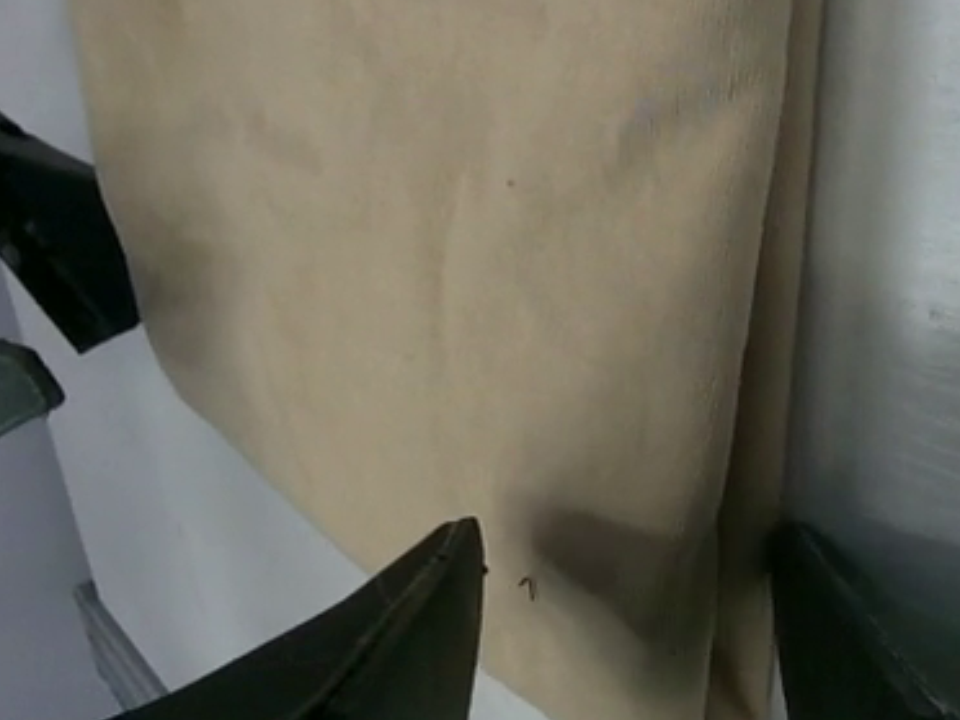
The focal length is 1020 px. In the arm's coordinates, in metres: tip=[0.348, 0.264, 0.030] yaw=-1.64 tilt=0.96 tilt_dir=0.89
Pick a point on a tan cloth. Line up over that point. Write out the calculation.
Tan cloth: pixel (434, 52)
Spot straight below the gripper: (625, 546)
Error right in the picture ≈ -0.050 m
Error up in the picture ≈ 0.068 m
Picture right, in the arm's axes = (cos(yaw), sin(yaw)) = (cos(-1.64), sin(-1.64)) = (-0.069, -0.998)
Picture up, in the arm's axes = (-sin(yaw), cos(yaw)) = (0.998, -0.069)
Move = error right × picture right + error up × picture up = -0.050 × (-0.069, -0.998) + 0.068 × (0.998, -0.069) = (0.071, 0.045) m
Target = tip + move = (0.348, 0.264) + (0.071, 0.045) = (0.419, 0.309) m
Length of the move = √(0.071² + 0.045²) = 0.084 m
Already lined up (within 0.02 m)? 0.084 ≥ 0.02, so no
